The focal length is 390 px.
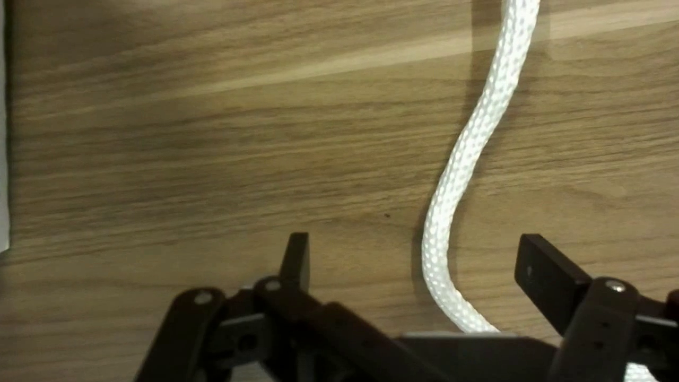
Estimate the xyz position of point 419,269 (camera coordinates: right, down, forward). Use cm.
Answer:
(4.4, 4.3, 21.8)

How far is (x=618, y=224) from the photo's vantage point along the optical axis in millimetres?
212

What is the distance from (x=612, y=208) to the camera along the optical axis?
21.0 cm

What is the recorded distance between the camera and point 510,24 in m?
0.173

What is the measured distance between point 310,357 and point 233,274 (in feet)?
0.445

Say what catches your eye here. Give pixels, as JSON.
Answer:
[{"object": "rope", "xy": [461, 164]}]

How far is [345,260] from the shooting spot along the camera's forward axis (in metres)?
0.217

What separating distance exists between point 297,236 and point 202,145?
8.7 cm

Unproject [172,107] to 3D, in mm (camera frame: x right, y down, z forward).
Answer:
(-86, -44, 198)

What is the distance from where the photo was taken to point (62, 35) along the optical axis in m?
0.191

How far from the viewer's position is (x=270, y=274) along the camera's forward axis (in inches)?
8.63

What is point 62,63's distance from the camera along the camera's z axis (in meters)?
0.194

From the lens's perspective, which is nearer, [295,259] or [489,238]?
[295,259]

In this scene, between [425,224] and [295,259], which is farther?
[425,224]

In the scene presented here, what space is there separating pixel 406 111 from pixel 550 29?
7.9 cm

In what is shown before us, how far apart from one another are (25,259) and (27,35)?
11.9 centimetres

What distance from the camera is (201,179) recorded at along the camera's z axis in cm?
20.7

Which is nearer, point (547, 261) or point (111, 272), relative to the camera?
point (547, 261)
